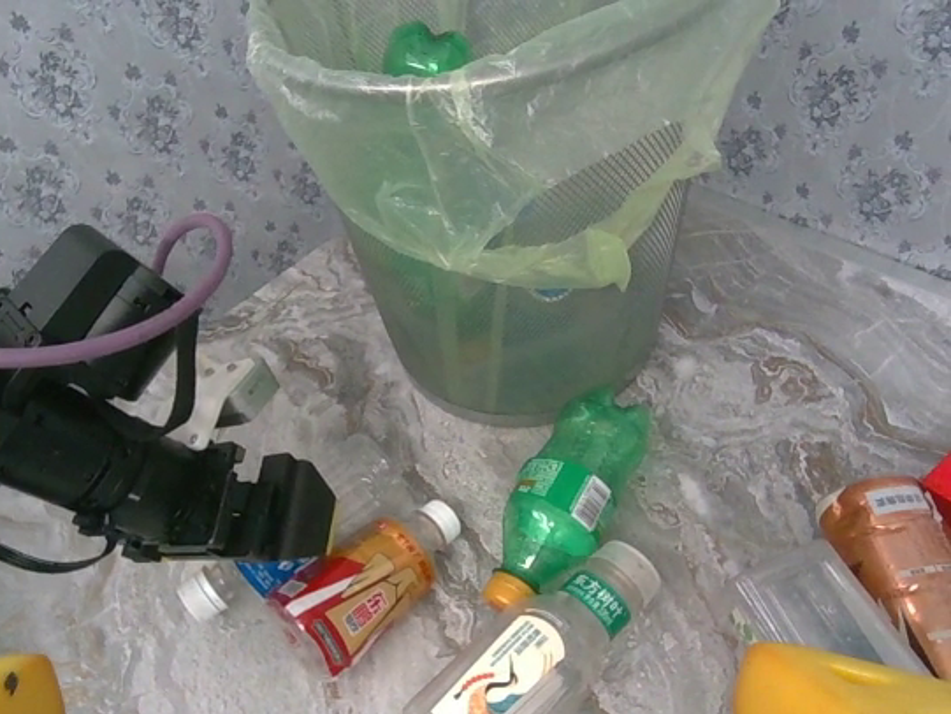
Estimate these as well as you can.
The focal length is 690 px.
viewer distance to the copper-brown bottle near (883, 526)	0.356 m
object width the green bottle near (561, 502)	0.058 m
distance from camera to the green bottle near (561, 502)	0.407 m
